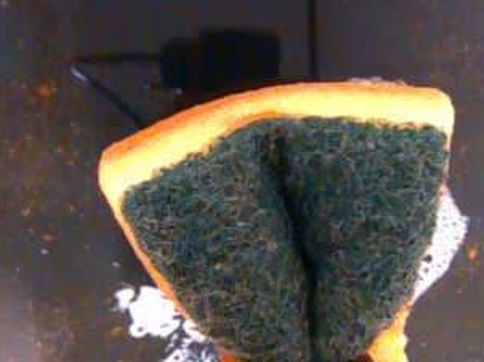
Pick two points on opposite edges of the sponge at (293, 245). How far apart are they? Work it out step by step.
True size ≈ 4.9 cm
Opposite edges: (193, 319), (449, 132)
Size in the image = √((449 − 193)² + (319 − 132)²) = 317 px
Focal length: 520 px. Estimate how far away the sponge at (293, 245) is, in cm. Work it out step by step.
Depth = focal length × true size ÷ size in the image = 520 × 4.9 ÷ 317 = 8.0 cm
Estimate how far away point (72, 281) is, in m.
0.136
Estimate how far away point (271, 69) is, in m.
0.134
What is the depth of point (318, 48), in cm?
13.5
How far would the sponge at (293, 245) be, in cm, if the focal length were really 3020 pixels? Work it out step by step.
Depth = focal length × true size ÷ size in the image = 3020 × 4.9 ÷ 317 = 46.7 cm
